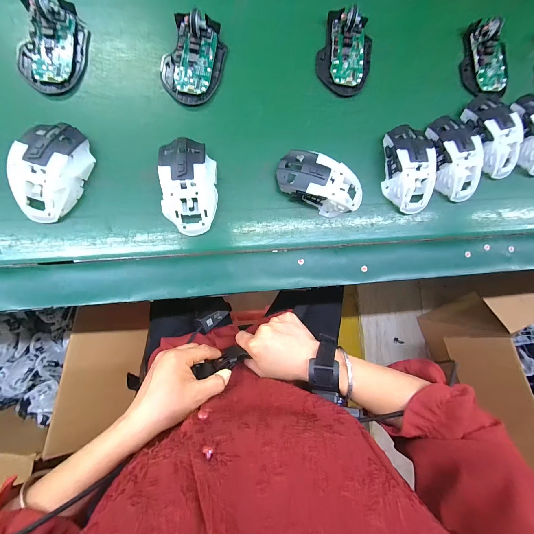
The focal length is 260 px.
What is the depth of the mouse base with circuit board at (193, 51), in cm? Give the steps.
Edges: (207, 14), (180, 104)
True span ≈ 11.9 cm
Span in pixels = √((207 - 180)² + (104 - 14)²) = 94 px
Depth = focal length × true span / span in pixels = 260 × 11.9 / 94 = 32.9 cm
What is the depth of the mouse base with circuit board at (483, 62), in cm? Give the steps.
Edges: (480, 19), (488, 95)
True span ≈ 11.3 cm
Span in pixels = √((488 - 480)² + (95 - 19)²) = 76 px
Depth = focal length × true span / span in pixels = 260 × 11.3 / 76 = 38.7 cm
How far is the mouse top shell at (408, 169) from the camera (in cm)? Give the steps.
Edges: (407, 124), (404, 214)
True span ≈ 12.1 cm
Span in pixels = √((407 - 404)² + (214 - 124)²) = 90 px
Depth = focal length × true span / span in pixels = 260 × 12.1 / 90 = 35.0 cm
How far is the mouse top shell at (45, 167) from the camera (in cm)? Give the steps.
Edges: (51, 124), (51, 223)
True span ≈ 11.3 cm
Span in pixels = 223 - 124 = 99 px
Depth = focal length × true span / span in pixels = 260 × 11.3 / 99 = 29.7 cm
